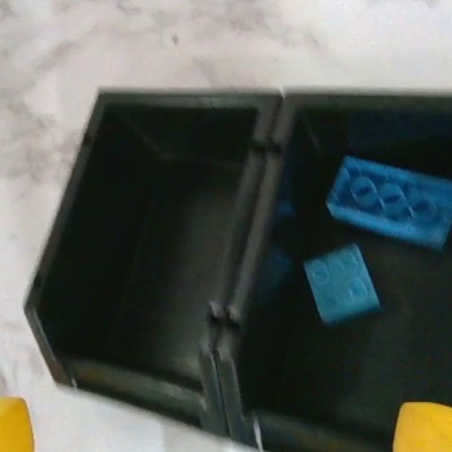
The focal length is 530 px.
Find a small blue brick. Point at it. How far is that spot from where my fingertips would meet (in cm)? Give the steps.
Where the fingertips would meet: pixel (214, 429), depth ≈ 9.3 cm
Small blue brick: pixel (405, 205), depth ≈ 28.7 cm
Ahead = object depth - fingertip depth = 28.7 - 9.3 = 19.4 cm
Right of the fingertips ≈ 10.4 cm
Down from the fingertips ≈ -4.6 cm
Distance = sqrt(ahead^2 + right^2 + down^2) = sqrt(19.4^2 + 10.4^2 + (-4.6)^2) = 22.5 cm
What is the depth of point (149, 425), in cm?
32.7
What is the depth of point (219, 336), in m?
0.242
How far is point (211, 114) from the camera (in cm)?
29.9
